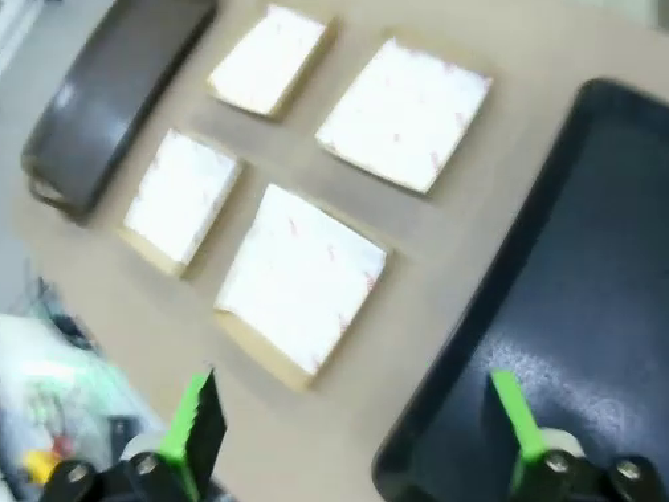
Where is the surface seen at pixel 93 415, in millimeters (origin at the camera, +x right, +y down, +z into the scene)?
(-410, 278, 714)

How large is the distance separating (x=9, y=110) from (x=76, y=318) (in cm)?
315.9

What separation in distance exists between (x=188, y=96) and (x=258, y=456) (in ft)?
1.443

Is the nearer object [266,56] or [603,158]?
[603,158]

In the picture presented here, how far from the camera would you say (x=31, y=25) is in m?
3.080

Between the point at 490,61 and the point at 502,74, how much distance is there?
0.066 feet

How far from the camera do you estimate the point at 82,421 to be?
2.377 ft

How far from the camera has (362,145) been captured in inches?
17.74

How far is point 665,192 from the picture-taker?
12.61 inches

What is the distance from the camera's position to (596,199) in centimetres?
34.4

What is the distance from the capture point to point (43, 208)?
0.680 meters

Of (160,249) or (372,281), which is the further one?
(160,249)

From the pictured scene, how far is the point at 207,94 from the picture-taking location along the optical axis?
22.30 inches

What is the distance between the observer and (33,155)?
0.715 m

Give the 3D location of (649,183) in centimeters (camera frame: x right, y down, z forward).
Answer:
(25.4, -5.5, 32.8)

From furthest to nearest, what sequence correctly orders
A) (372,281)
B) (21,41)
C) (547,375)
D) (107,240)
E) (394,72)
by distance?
(21,41), (107,240), (394,72), (372,281), (547,375)

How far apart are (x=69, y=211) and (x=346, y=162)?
413mm

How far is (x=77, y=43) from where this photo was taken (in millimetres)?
2543

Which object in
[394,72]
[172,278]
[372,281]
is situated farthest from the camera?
[172,278]

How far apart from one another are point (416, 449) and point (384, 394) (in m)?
0.054

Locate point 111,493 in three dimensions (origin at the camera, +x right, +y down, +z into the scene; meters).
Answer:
(-0.050, 0.054, 0.089)

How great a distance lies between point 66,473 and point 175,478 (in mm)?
26

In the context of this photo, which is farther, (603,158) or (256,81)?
(256,81)
